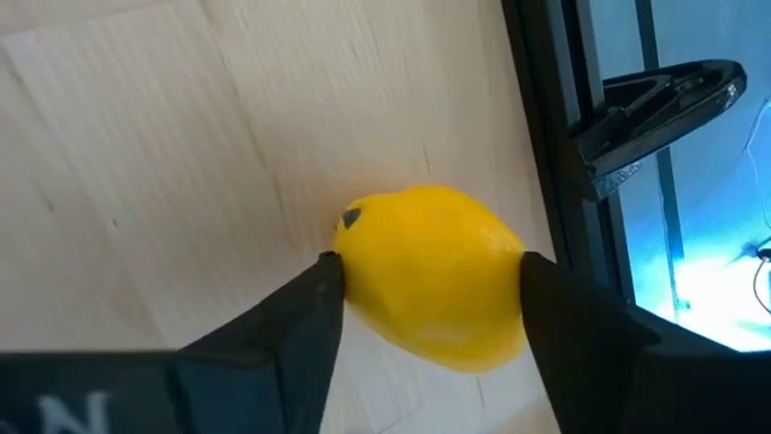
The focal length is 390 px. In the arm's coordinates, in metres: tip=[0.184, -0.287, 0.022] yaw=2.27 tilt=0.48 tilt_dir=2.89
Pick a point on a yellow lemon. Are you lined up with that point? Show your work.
Yellow lemon: at (434, 289)
Going straight down, the gripper lands at: (421, 280)
Offset right in the image ≈ -0.002 m
Offset up in the image ≈ 0.001 m
Image right, in the arm's axes = (cos(yaw), sin(yaw)) = (cos(2.27), sin(2.27)) = (-0.644, 0.765)
Image up, in the arm's axes = (-sin(yaw), cos(yaw)) = (-0.765, -0.644)
Move = offset right × image right + offset up × image up = -0.002 × (-0.644, 0.765) + 0.001 × (-0.765, -0.644) = (0.001, -0.002) m
Target = tip + move = (0.184, -0.287) + (0.001, -0.002) = (0.185, -0.289) m
Distance to move = √(0.001² + (-0.002)²) = 0.002 m
Lined up (within 0.02 m)? 0.002 < 0.02, so yes
